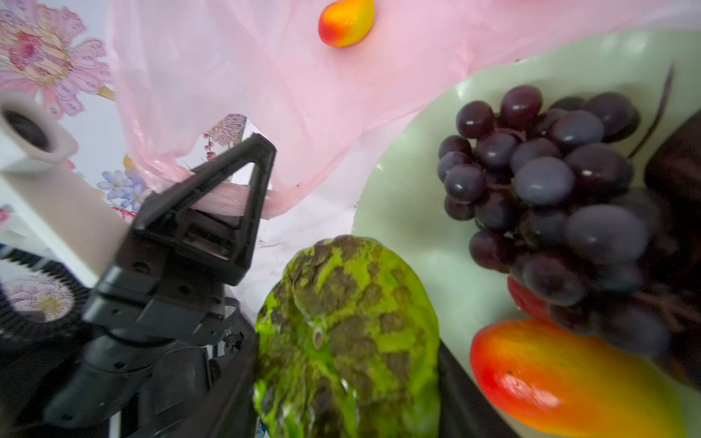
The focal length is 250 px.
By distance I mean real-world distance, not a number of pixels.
Query: How far do you reckon the point at x=376, y=326 is from the point at x=141, y=251? Tell me briefly.
Result: Close to 4.8 in.
Query: Camera-to-point at x=131, y=334 range? Tell me briefly.
Result: 5.7 in from the camera.
Query: Checking: how far is the point at x=533, y=401 from the point at x=176, y=337? Tell me briefly.
Result: About 7.4 in, straight-line.
Query: Estimate, in the real 3D scene, the distance from the point at x=131, y=334 to the point at x=364, y=266. Tell me briefly.
Result: 6.0 in
Query: Which is the more faraway one, the point at x=141, y=251 or the point at x=364, y=266? Tell me briefly.
Result: The point at x=141, y=251 is further.
